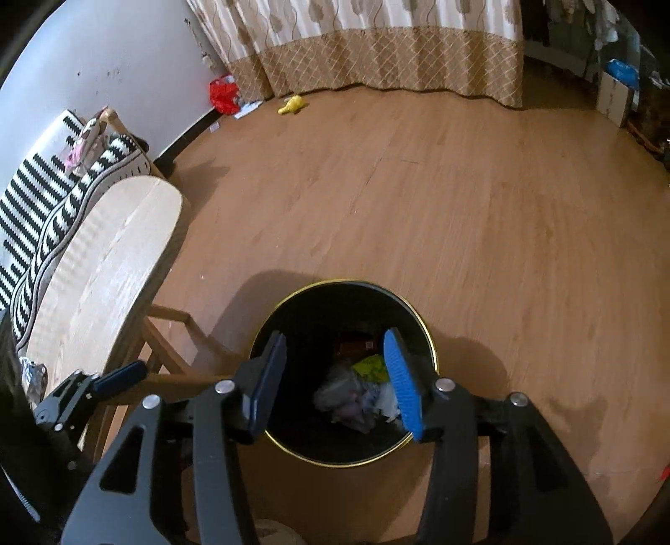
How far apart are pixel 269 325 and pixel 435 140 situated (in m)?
0.931

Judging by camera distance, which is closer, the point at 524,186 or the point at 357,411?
the point at 357,411

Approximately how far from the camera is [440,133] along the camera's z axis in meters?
0.886

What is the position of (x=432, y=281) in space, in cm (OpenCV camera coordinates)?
(23.4, 1.8, 59.2)

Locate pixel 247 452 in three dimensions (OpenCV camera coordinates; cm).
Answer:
(-21.3, 42.7, 48.2)

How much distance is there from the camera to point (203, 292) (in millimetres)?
758

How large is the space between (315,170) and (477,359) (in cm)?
82.4

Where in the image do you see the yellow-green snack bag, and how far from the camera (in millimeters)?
[371,367], 447 millimeters

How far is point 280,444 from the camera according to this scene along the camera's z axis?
0.835 ft

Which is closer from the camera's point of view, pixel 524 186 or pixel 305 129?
pixel 524 186

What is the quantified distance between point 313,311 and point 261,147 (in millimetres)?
1081

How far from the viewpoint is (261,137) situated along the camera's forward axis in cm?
122.0

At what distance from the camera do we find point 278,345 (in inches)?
4.11

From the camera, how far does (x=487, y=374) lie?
452mm

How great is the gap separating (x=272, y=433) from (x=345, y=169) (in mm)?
851

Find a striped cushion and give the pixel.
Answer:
[38, 210]

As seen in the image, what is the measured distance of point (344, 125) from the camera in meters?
1.062

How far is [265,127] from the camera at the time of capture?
1.277 meters

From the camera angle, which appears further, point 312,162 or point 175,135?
point 175,135

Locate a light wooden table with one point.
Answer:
(101,268)
